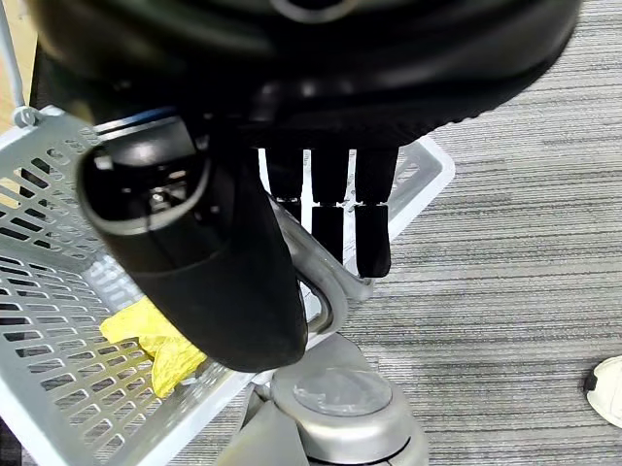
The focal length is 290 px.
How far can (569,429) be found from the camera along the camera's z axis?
46.7 centimetres

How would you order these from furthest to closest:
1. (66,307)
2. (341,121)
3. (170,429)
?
(66,307) > (170,429) > (341,121)

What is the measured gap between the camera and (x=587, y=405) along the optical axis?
18.47 inches

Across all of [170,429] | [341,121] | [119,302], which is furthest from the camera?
[119,302]

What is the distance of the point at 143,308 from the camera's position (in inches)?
12.80

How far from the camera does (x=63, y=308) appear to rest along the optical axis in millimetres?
286

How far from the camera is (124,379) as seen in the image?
0.260 m

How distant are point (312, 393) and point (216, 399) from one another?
69 mm

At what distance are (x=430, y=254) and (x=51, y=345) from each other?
1.686 ft

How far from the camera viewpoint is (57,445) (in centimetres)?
18.7

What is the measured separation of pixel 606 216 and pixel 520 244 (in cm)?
15.4

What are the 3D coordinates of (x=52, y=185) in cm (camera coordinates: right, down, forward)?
(-25.5, -5.5, 29.3)

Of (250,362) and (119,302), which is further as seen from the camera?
(119,302)

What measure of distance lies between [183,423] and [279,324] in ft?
0.629

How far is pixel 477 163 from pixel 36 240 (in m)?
0.661

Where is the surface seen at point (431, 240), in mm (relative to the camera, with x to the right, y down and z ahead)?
(216, -3, 528)

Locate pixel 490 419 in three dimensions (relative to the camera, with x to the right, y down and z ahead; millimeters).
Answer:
(294, 291, 481)

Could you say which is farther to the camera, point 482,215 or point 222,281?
point 482,215

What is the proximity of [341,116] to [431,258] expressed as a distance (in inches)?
20.17

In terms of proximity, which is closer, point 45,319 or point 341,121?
point 341,121

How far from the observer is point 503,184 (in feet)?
1.737

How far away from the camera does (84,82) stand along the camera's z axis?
0.164 feet

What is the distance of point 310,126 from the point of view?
61 mm
